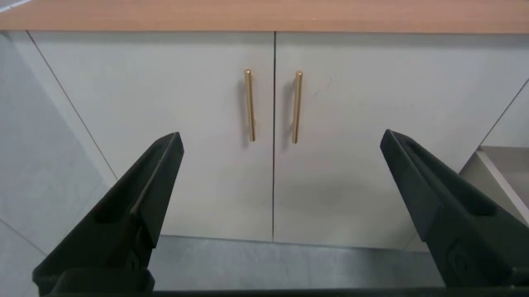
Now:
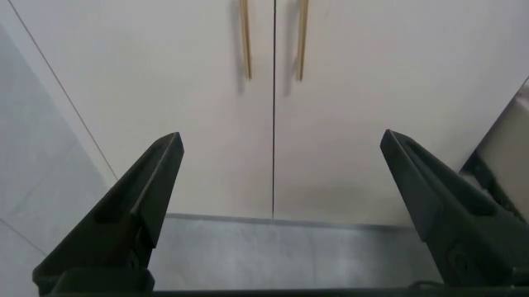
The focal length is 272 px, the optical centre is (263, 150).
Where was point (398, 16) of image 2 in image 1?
[376, 98]
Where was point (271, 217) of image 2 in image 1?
[271, 239]
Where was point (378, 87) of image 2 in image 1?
[361, 146]
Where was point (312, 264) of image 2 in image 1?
[308, 280]
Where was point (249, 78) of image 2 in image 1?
[252, 139]
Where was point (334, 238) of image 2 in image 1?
[328, 256]
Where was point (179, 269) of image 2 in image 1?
[188, 284]
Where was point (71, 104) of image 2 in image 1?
[96, 149]
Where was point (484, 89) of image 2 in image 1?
[450, 149]
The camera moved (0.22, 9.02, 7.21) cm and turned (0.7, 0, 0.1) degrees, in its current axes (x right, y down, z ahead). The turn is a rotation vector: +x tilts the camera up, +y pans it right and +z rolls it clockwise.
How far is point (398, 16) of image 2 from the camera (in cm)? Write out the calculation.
Match in image 1: (376, 98)
Lens distortion: small
With the camera's turn undone = (376, 98) rotated by (-0.7, 0, -0.1) degrees = (376, 101)
Disparity in y = 101 - 16 = 85 px
Pixels from centre = 101 - 150 = -49 px
Depth = (focal length · move down - pixels from centre · move ahead) / disparity = (272 · 9.02 - (-49) · 7.21) / 85 = (2453.44 - (-353.29)) / 85 = 2806.73 / 85 = 33.0 cm
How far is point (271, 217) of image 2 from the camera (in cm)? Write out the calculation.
Match in image 1: (271, 239)
Lens distortion: small
With the camera's turn undone = (271, 239) rotated by (-0.7, 0, -0.1) degrees = (271, 243)
Disparity in y = 243 - 217 = 26 px
Pixels from centre = 243 - 150 = 93 px
Depth = (focal length · move down - pixels from centre · move ahead) / disparity = (272 · 9.02 - 93 · 7.21) / 26 = (2453.44 - 670.53) / 26 = 1782.91 / 26 = 68.6 cm
